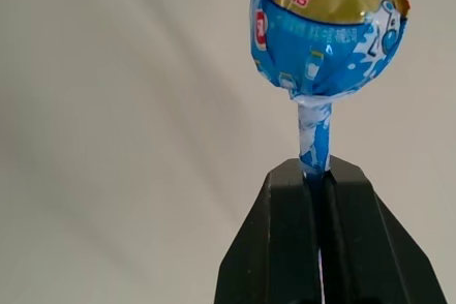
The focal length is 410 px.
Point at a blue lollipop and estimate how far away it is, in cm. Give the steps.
Pixel: (326, 18)
Opposite edges: (250, 12), (368, 80)
Size in pixels = sqrt((368 - 250)**2 + (80 - 12)**2) = 136 px
Physical size ~ 2.7 cm
Distance from the camera = focal length * physical size / size in pixels = 410 * 2.7 / 136 = 8.1 cm
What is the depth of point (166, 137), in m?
0.159
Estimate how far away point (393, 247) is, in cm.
6.8
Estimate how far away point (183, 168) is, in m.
0.155
